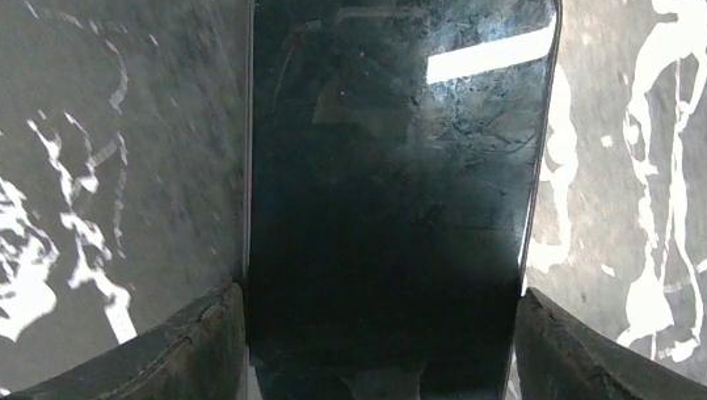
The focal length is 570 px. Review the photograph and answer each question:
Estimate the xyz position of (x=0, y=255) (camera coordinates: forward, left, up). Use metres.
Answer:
(0.145, 0.088, -0.014)

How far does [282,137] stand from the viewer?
13.1 cm

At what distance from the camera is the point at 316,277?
14.1cm

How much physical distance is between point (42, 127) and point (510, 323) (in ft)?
0.41

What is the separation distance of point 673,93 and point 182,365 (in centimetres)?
13.3

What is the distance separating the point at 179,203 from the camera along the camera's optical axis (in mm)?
144

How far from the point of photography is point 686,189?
0.15 meters

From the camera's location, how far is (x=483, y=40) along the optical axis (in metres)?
0.13

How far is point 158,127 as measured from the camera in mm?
139

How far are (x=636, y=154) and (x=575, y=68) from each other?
0.03 metres

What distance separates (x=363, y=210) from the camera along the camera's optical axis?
0.14 metres

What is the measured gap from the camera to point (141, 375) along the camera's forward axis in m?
0.09

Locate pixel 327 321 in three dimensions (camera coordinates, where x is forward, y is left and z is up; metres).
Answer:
(0.144, 0.006, -0.031)

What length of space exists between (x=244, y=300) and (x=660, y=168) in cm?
11.5

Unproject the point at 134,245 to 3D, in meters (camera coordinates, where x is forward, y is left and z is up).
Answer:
(0.146, 0.055, -0.012)

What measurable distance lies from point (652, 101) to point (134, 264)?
14.0 cm

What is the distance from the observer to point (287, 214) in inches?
5.37

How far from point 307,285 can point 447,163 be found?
1.80 inches
